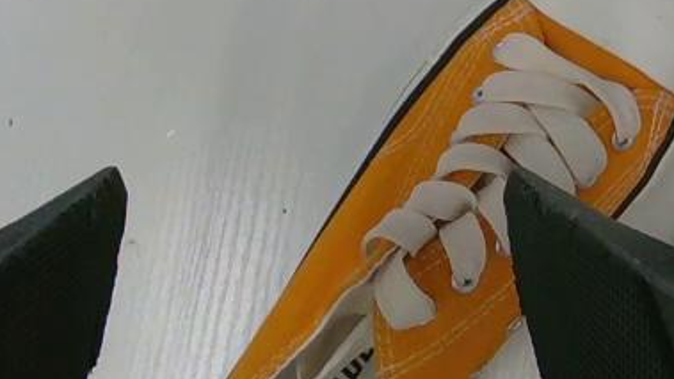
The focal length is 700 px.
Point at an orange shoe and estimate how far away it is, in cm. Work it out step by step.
Location: (569, 82)
Edges: (356, 177), (518, 313)
Size in the image = sqrt((518 - 356)^2 + (313 - 177)^2) = 212 px
True size ≈ 6.9 cm
Distance from the camera = focal length * true size / size in the image = 700 * 6.9 / 212 = 22.8 cm
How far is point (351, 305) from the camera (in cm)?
20.7
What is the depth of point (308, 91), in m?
0.289
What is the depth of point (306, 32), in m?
0.295
